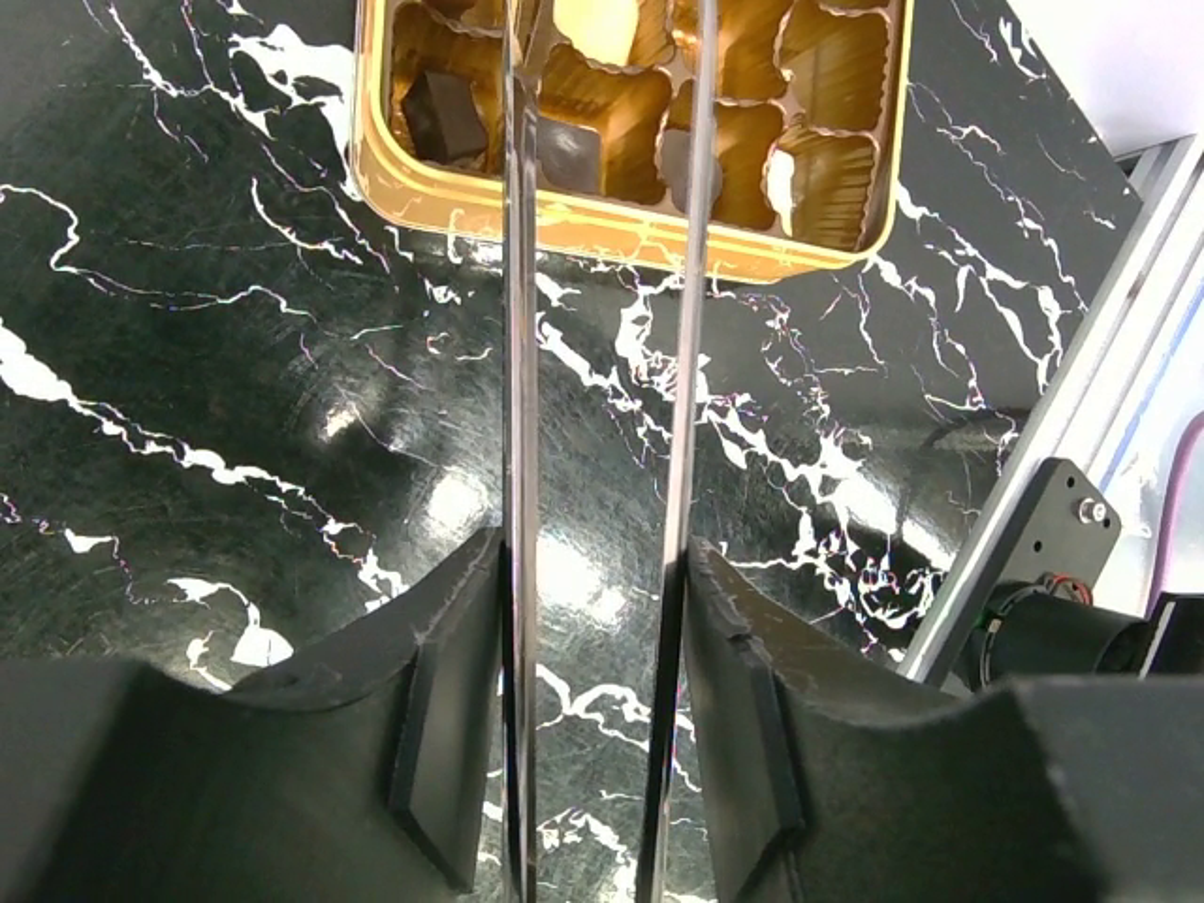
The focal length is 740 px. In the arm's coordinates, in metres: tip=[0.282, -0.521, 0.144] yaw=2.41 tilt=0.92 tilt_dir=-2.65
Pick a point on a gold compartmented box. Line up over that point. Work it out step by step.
Gold compartmented box: at (813, 70)
Spot straight below the gripper: (453, 503)
Offset right in the picture: about 0.129 m
Offset up in the picture: about 0.167 m
Picture right, in the arm's axes = (cos(yaw), sin(yaw)) = (cos(2.41), sin(2.41)) = (-0.744, 0.668)
Picture up, in the arm's axes = (-sin(yaw), cos(yaw)) = (-0.668, -0.744)
Move = offset right * picture right + offset up * picture up = 0.129 * (-0.744, 0.668) + 0.167 * (-0.668, -0.744) = (-0.208, -0.038) m
New position = tip + move = (0.282, -0.521) + (-0.208, -0.038) = (0.074, -0.559) m
Distance to move = sqrt((-0.208)^2 + (-0.038)^2) = 0.211 m
Lined up already (within 0.02 m)? 0.211 >= 0.02, so no
